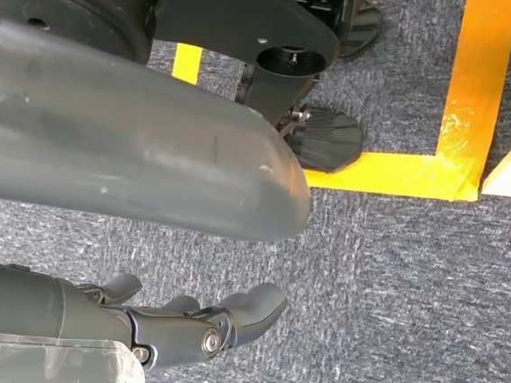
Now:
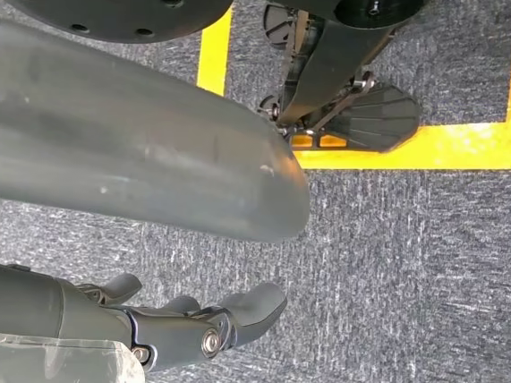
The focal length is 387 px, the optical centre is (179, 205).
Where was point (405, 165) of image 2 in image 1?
[348, 187]
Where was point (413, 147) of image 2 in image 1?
[356, 170]
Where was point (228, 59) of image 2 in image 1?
[200, 70]
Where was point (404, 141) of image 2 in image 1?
[348, 164]
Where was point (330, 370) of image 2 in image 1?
[266, 369]
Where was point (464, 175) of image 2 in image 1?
[397, 201]
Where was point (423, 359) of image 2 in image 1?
[347, 364]
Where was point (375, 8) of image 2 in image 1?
[294, 59]
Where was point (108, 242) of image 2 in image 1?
[74, 234]
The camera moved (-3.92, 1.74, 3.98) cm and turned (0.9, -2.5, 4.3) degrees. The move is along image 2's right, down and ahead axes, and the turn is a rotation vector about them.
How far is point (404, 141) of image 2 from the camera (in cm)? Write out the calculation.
Same point in image 1: (348, 164)
Lens distortion: small
Corrected for the turn = (348, 164) rotated by (-0.9, 2.5, -4.3) degrees = (365, 156)
Shift in x = 365 - 404 = -39 px
Pixels from centre = 365 - 179 = 186 px
Depth = (focal length * move right - pixels from centre * move ahead) / shift = (387 * (-3.92) - 186 * 3.98) / (-39) = (-1517.04 - 740.28) / (-39) = -2257.32 / (-39) = 57.9 cm
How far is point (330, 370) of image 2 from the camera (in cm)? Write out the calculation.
Same point in image 1: (266, 369)
Lens distortion: small
Corrected for the turn = (266, 369) rotated by (-0.9, 2.5, -4.3) degrees = (297, 370)
Shift in x = 297 - 330 = -33 px
Pixels from centre = 297 - 179 = 118 px
Depth = (focal length * move right - pixels from centre * move ahead) / shift = (387 * (-3.92) - 118 * 3.98) / (-33) = (-1517.04 - 469.64) / (-33) = -1986.68 / (-33) = 60.2 cm
